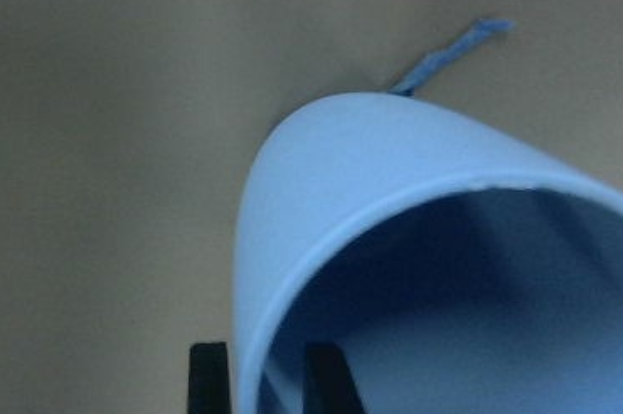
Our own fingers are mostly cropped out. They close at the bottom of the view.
How big is the gap between the gripper tips and the blue cup located at (386,180)? (in mm) Format: JSON
Answer:
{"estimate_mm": 55}
